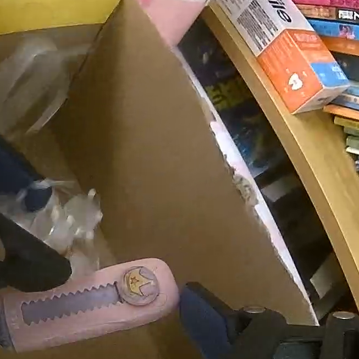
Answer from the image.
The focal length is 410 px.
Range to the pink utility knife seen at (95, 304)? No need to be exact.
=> approx. 5 inches
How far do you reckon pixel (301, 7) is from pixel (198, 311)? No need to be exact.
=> approx. 12 inches
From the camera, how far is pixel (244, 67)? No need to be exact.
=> approx. 13 inches
